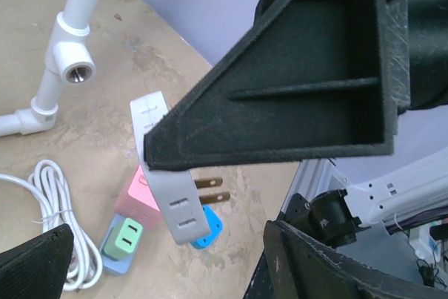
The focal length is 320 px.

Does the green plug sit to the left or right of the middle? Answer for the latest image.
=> Left.
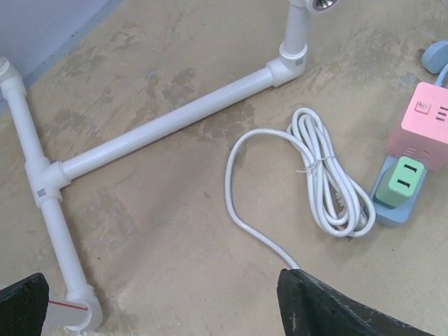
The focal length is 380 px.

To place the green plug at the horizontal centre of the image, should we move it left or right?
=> Left.
